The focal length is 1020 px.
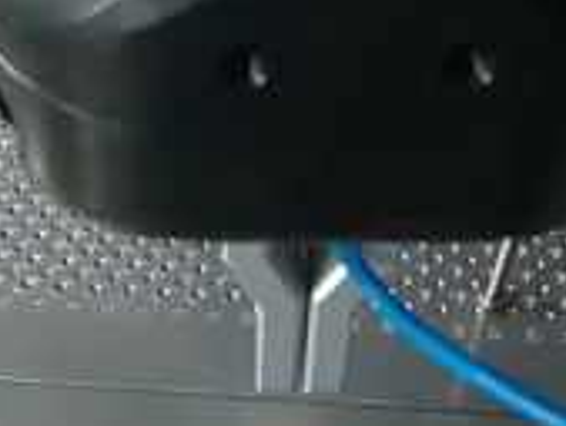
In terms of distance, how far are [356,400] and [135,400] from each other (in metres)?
0.12

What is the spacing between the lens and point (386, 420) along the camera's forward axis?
20.73 inches

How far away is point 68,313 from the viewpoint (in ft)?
1.86

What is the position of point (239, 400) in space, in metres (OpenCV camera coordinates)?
(-0.023, 0.099, 0.530)

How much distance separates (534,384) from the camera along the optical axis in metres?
0.55

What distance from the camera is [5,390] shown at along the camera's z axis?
0.53 m

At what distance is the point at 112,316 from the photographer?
0.57 meters

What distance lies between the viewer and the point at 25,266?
0.59 metres

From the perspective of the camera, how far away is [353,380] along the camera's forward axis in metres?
0.55

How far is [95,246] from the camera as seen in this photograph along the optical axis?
0.61 m

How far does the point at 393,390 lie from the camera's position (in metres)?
0.54

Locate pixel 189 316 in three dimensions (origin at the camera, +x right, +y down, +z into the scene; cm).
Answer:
(-5.3, 5.8, 56.9)

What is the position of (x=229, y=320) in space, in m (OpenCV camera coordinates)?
(-0.030, 0.060, 0.570)
